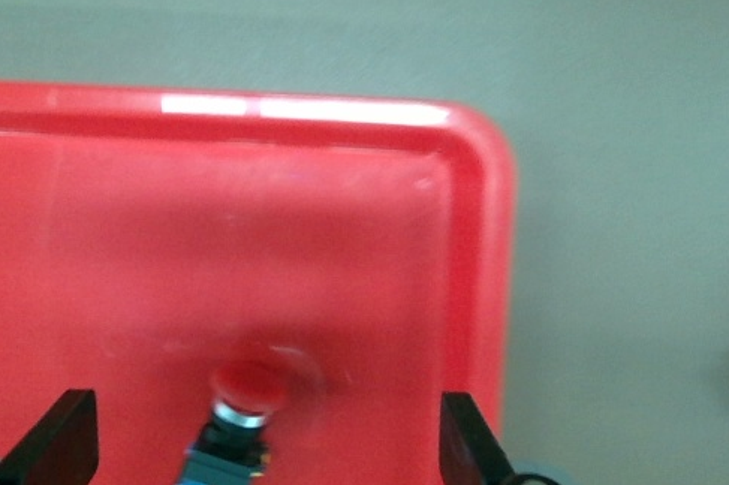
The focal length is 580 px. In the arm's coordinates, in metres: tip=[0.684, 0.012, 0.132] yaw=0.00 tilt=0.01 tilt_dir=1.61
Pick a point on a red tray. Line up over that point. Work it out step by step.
Red tray: pixel (35, 238)
Spot straight below the gripper: (288, 283)
Offset right in the picture ≈ -0.131 m
Offset up in the picture ≈ 0.027 m
Picture right, in the arm's axes = (cos(yaw), sin(yaw)) = (cos(0.00), sin(0.00)) = (1.000, 0.000)
Picture up, in the arm's axes = (-sin(yaw), cos(yaw)) = (0.000, 1.000)
Move = offset right × picture right + offset up × picture up = -0.131 × (1.000, 0.000) + 0.027 × (0.000, 1.000) = (-0.131, 0.027) m
Goal = tip + move = (0.684, 0.012) + (-0.131, 0.027) = (0.553, 0.039) m
Distance to move = √((-0.131)² + 0.027²) = 0.134 m
Already lined up (within 0.02 m)? 0.134 ≥ 0.02, so no
